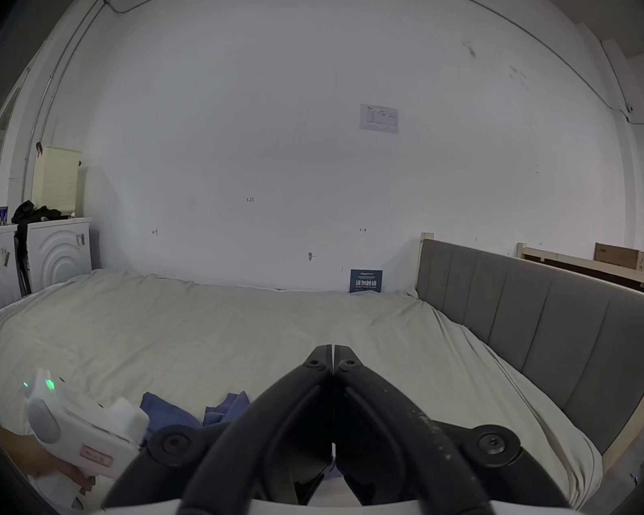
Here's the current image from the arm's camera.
The camera is separated from the point at 295,79 by 104.2 cm.
Taking depth into account, the point at 302,238 and the point at 295,79 are 92.7 cm apart.
The point at 418,89 lies at roughly 104.8 cm from the camera.
Looking through the camera, the point at 302,238 is about 119.6 cm away.
From the point at 501,282 to the point at 249,138 it is 129.9 cm.
The image puts the point at 501,282 at a depth of 50.7 cm.
Along the camera's viewing axis, the point at 249,138 is 110.3 cm out.
The z-distance from the camera to the point at 358,289 is 123.9 cm.
